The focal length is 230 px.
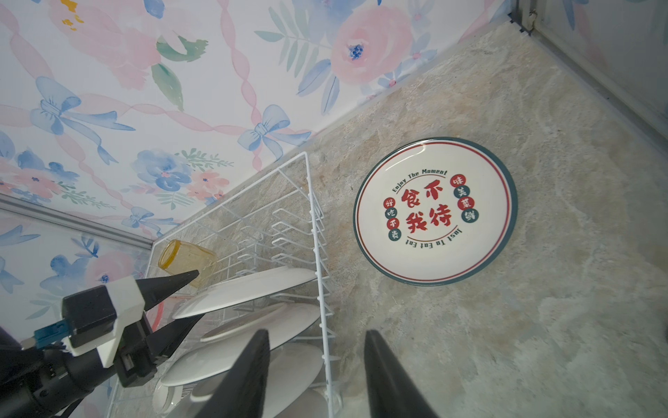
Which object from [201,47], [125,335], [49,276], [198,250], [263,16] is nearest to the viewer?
[125,335]

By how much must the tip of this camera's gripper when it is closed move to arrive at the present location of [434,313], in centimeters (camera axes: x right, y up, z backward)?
(14.2, -6.7, -18.5)

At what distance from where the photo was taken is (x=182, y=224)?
790mm

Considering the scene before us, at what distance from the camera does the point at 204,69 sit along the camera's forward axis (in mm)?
434

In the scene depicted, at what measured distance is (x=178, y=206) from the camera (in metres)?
0.75

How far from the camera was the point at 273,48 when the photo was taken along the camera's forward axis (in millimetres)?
415

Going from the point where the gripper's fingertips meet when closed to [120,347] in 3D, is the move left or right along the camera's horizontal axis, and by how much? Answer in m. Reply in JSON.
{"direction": "left", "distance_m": 0.195}

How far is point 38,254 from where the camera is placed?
0.67m

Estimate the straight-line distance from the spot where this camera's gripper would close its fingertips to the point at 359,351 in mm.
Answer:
257

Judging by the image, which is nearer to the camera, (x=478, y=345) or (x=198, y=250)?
(x=478, y=345)

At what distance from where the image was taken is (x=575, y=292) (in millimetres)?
221

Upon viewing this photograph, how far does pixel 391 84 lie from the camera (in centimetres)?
47.9

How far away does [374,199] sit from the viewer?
1.216 feet

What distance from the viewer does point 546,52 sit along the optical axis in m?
0.32

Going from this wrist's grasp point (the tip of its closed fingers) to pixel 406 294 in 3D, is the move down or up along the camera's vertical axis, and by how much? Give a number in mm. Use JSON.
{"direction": "down", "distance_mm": 54}

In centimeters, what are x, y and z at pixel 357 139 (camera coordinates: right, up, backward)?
(8.0, 12.8, -46.0)

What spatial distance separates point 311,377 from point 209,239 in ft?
1.63

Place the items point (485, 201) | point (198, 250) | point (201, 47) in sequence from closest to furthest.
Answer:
point (485, 201)
point (201, 47)
point (198, 250)

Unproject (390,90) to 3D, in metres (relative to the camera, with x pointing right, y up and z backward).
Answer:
(0.149, 0.222, -0.468)

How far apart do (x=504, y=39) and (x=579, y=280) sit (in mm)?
338

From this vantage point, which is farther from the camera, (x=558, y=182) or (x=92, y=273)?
(x=92, y=273)

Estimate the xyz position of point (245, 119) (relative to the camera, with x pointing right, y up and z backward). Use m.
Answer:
(-0.158, 0.187, -0.523)

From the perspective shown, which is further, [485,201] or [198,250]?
[198,250]

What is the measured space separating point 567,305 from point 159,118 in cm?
69.5

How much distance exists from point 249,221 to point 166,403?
333 millimetres

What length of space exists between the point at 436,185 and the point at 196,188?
0.64 m

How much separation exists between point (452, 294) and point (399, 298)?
2.49 inches
